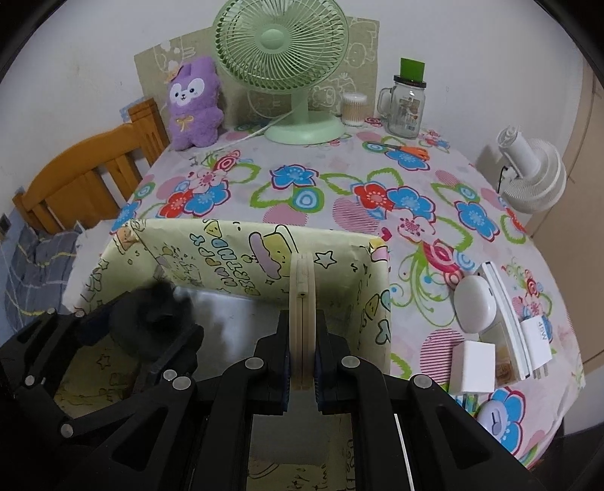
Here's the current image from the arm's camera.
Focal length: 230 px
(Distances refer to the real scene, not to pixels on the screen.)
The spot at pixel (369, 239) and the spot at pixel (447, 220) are 21.7 cm apart.
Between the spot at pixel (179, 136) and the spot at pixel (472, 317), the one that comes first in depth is the spot at pixel (472, 317).
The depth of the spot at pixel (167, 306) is 13.2 cm.
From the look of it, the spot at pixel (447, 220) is 26.6 cm from the camera.
